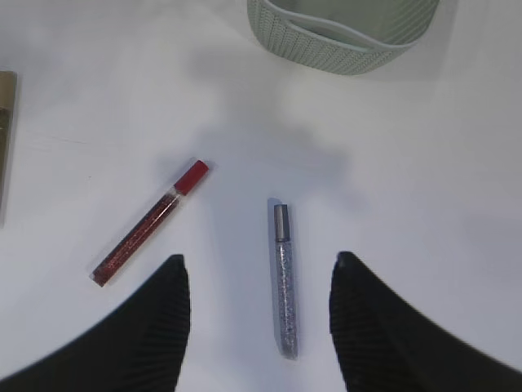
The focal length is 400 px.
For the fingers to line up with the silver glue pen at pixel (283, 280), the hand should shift 2.4 cm right.
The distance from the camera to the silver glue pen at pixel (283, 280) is 34.5 cm.
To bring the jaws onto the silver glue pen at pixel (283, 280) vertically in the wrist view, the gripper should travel 14.8 cm down.
